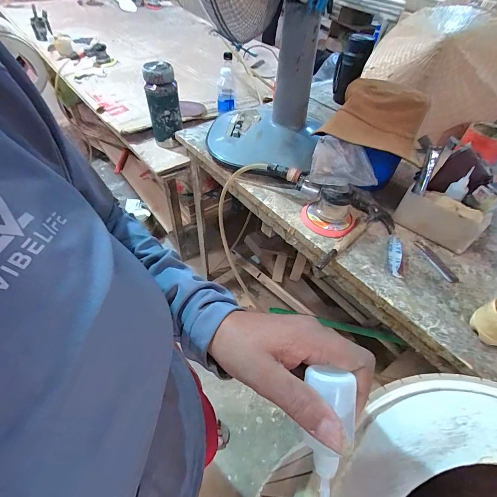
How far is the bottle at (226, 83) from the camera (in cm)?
90.5
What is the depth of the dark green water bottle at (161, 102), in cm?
86.1
